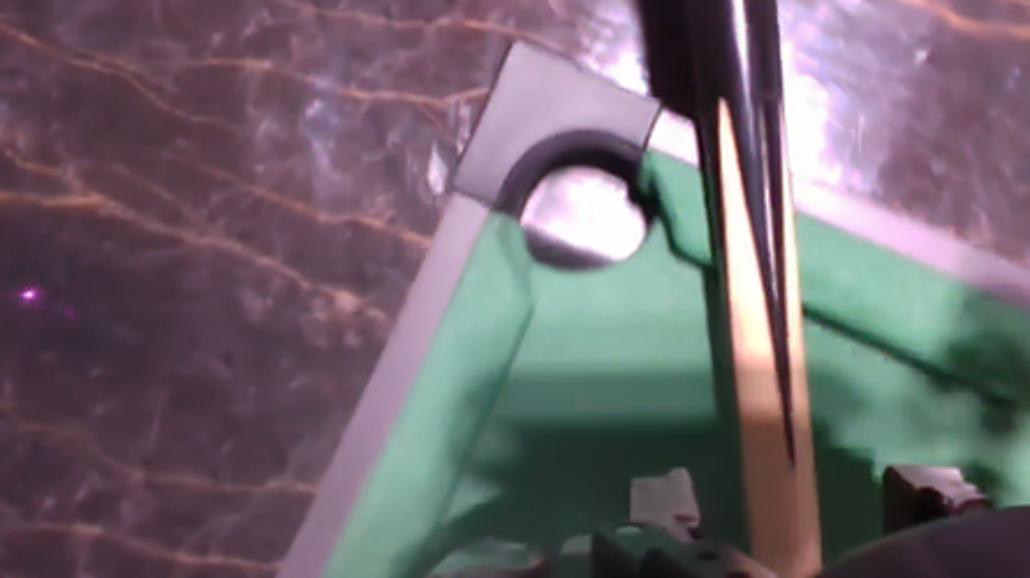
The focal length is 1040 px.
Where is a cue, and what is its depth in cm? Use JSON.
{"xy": [769, 331], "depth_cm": 23.1}
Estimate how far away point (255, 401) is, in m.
0.32
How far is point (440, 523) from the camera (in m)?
0.26
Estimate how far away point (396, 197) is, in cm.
31.6
